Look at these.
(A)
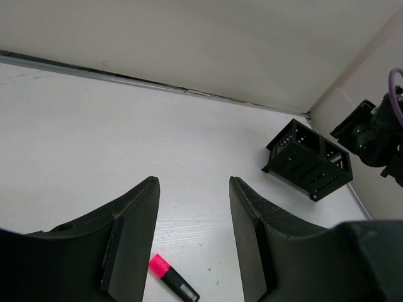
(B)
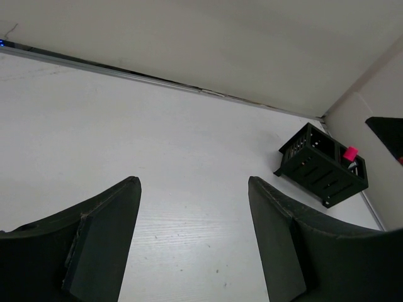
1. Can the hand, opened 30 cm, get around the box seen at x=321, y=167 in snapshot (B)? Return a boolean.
true
